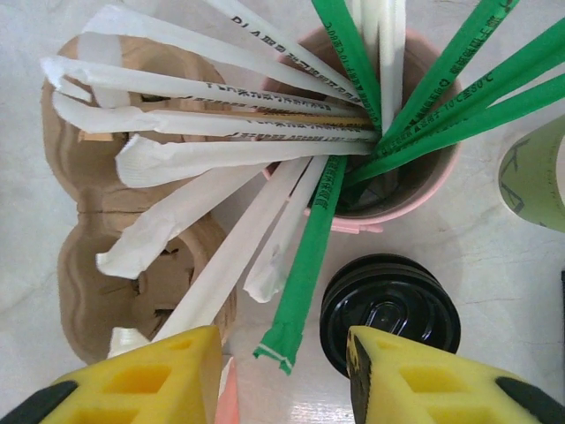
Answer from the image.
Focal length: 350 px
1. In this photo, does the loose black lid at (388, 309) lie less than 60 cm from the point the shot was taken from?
yes
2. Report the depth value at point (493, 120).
12.5 cm
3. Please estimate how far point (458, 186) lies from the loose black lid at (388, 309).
10.5 cm
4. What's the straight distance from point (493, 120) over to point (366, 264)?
13.1 cm
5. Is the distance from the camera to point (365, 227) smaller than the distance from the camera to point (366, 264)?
yes
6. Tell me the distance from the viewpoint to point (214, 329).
8.8 cm
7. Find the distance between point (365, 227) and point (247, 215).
7.3 cm
